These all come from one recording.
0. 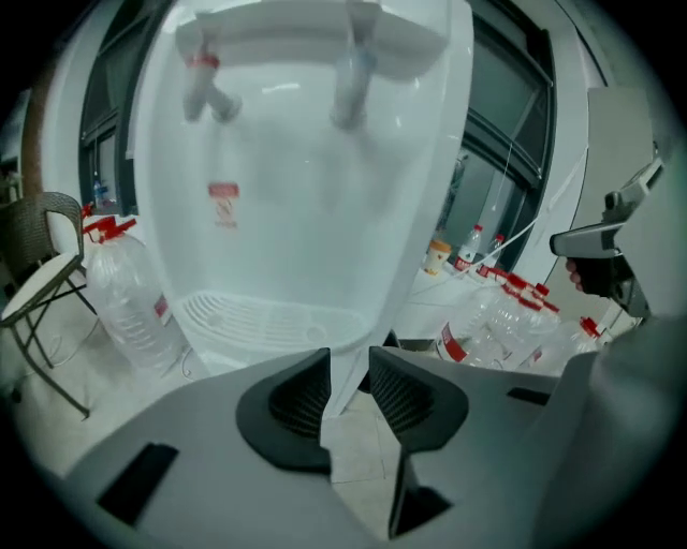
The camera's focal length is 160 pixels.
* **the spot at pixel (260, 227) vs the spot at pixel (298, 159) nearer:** spot at pixel (298, 159)
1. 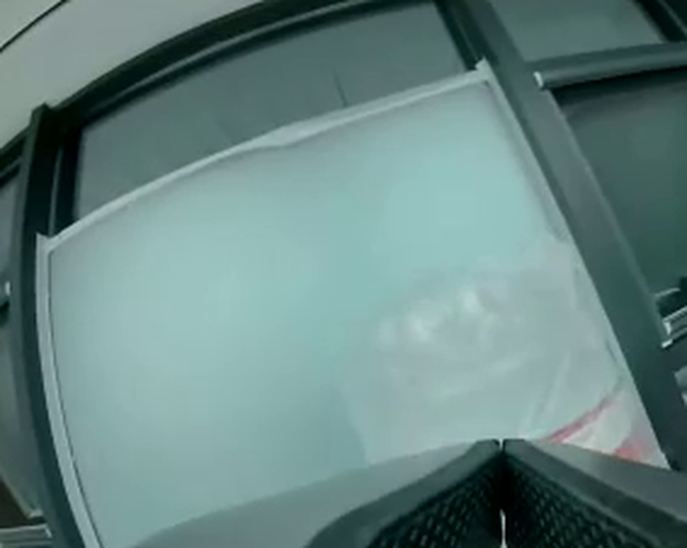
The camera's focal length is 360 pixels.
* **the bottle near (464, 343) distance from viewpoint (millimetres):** 262
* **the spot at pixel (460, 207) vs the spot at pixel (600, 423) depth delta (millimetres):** 686
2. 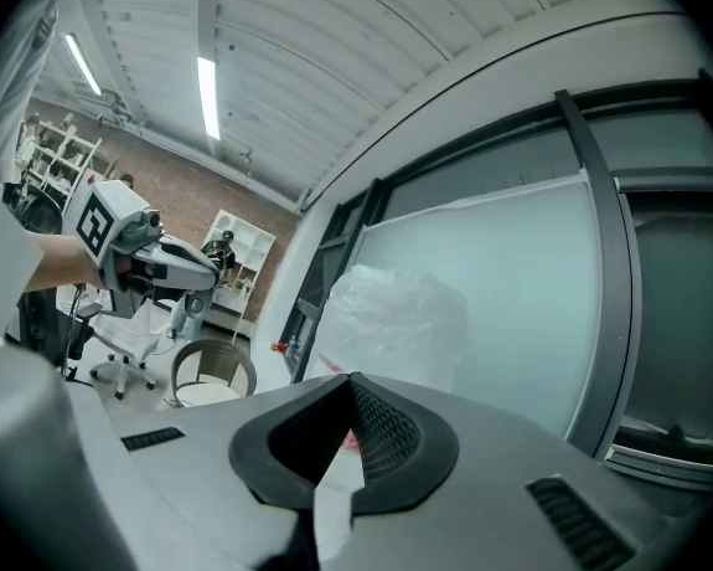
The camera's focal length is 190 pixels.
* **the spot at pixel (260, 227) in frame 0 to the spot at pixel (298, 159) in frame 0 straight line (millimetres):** 78
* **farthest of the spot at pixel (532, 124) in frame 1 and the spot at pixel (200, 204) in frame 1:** spot at pixel (200, 204) in frame 1
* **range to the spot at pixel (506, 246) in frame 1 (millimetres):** 862
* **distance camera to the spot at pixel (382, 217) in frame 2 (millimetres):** 1769
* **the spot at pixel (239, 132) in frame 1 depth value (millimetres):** 1259
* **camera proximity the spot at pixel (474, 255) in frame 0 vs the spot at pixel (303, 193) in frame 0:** spot at pixel (303, 193) in frame 0
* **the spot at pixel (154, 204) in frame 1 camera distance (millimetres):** 1162
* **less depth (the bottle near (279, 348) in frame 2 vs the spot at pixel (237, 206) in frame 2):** bottle near (279, 348) in frame 2
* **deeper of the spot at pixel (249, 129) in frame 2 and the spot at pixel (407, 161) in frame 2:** spot at pixel (249, 129) in frame 2
